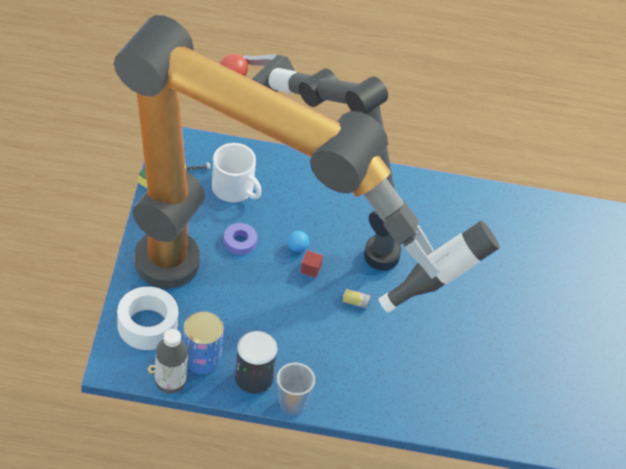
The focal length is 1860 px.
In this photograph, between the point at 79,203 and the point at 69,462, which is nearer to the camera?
the point at 69,462

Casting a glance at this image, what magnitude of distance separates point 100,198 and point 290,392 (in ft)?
5.029

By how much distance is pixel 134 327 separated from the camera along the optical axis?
3556 mm

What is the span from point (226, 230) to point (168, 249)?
0.178 meters

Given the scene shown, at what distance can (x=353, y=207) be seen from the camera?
384.4cm

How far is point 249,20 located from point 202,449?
1453mm

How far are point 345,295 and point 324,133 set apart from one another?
544mm

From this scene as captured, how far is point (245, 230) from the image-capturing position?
376.1 centimetres

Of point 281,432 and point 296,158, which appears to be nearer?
point 296,158

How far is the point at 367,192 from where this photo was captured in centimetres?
324.9

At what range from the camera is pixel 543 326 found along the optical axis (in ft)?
12.131

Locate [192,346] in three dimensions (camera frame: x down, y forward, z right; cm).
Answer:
(21.0, 349.3, -22.7)

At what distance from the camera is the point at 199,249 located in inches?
145.83

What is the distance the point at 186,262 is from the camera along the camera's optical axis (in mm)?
3678

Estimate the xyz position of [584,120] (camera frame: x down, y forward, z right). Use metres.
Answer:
(-0.321, 5.248, 0.765)

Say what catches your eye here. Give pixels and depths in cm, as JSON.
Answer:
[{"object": "bottle", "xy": [446, 265], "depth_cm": 326.0}]

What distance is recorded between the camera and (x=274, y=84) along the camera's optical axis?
12.176ft
